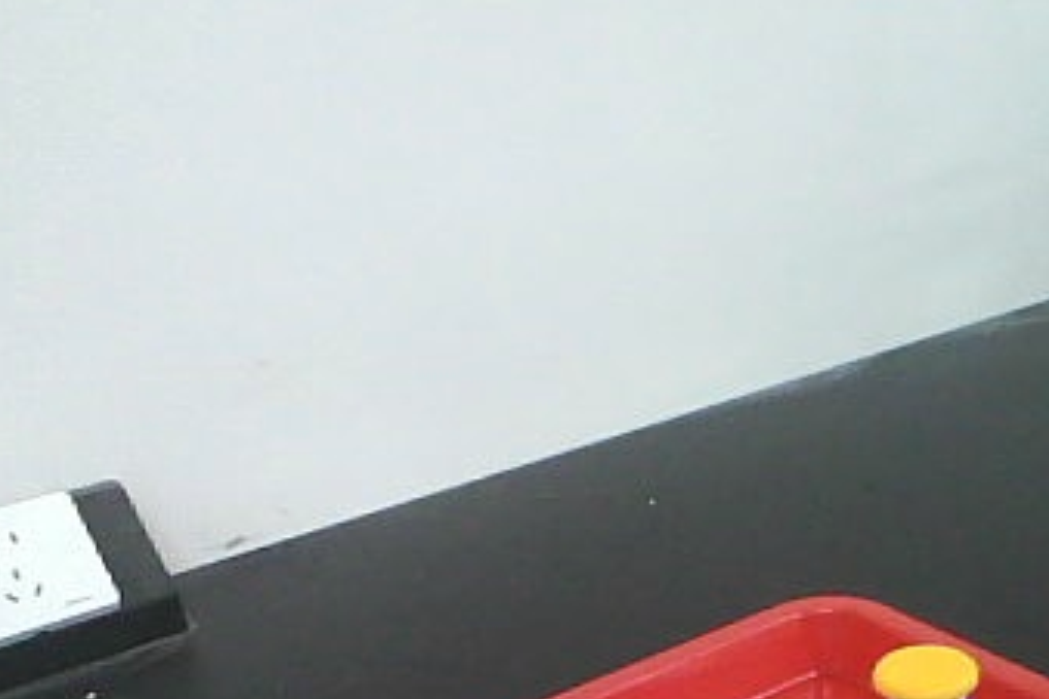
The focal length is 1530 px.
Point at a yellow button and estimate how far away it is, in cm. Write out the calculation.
Pixel: (926, 675)
Edge pixels: (874, 677), (979, 677)
Apparent size = 979 - 874 = 105 px
Real size: about 3.7 cm
Depth = focal length * real size / apparent size = 1530 * 3.7 / 105 = 53.9 cm
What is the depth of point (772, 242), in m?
1.11
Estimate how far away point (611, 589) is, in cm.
84.0
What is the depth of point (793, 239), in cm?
111.7
